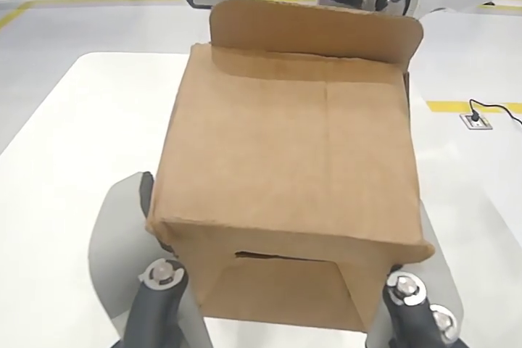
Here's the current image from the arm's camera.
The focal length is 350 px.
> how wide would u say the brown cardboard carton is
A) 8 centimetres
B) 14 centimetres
A) 8 centimetres
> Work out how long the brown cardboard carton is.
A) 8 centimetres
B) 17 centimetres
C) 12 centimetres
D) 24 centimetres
C) 12 centimetres
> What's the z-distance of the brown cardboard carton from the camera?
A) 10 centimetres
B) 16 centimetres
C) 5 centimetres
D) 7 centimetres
A) 10 centimetres
